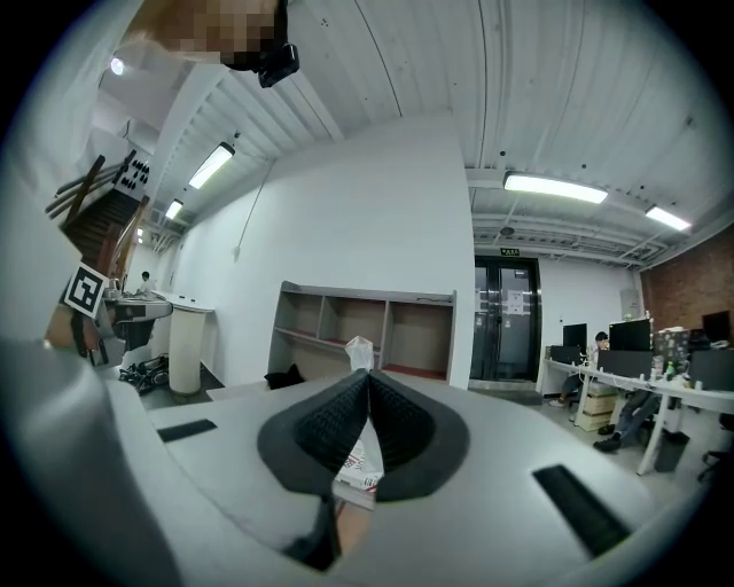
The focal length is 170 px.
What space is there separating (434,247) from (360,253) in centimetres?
38.8

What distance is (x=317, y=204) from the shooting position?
3.872 ft

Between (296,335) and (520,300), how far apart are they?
3.85m

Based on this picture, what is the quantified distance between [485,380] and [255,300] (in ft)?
12.35

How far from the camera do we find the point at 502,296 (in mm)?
2927

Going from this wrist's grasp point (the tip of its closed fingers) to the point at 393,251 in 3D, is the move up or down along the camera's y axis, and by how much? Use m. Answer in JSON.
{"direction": "up", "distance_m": 0.239}

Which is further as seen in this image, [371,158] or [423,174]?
[371,158]

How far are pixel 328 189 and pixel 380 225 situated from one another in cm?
58.4

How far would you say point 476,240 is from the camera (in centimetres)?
294.2

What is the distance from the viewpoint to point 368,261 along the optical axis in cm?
91.0

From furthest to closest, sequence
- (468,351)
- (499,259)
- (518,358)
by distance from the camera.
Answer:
(499,259), (518,358), (468,351)

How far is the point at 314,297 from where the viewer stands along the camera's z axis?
97.2cm

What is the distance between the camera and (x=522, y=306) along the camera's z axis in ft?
8.99

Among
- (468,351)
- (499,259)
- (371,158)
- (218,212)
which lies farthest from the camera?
(499,259)

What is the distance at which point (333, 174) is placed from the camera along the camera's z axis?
120.9 centimetres

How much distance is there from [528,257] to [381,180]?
366.1 centimetres

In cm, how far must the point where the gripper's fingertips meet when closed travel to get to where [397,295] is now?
70.7

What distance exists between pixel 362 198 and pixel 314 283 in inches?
24.13

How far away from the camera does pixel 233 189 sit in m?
2.12

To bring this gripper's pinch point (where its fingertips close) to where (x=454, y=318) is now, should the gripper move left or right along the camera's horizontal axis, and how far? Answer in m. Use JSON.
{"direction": "right", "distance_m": 0.310}

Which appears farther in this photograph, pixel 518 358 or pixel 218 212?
pixel 518 358

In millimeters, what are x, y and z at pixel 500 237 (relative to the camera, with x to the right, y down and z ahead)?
(2375, -912, 2664)

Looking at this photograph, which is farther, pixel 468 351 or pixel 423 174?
pixel 423 174

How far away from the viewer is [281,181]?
1505mm

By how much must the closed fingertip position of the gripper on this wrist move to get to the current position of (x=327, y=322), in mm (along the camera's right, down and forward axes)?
(-202, 117, 714)

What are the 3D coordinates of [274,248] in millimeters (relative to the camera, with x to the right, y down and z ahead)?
(-752, -312, 1245)

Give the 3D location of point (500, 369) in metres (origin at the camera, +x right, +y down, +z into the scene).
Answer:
(2.449, 1.544, 2.629)
